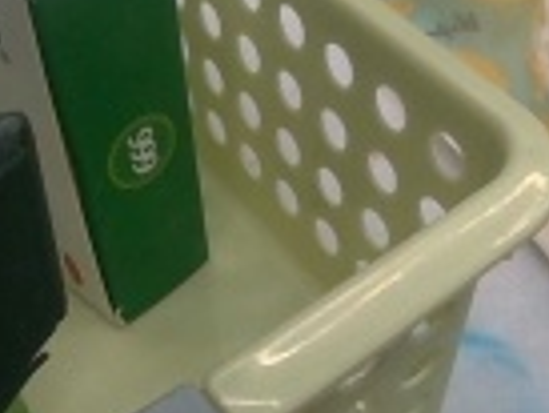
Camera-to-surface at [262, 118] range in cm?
19.9 centimeters

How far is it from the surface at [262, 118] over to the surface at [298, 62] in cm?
2.6 centimeters

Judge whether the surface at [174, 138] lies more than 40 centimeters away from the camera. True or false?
false

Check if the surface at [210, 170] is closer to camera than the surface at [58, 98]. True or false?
false

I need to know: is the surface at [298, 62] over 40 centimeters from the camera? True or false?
false

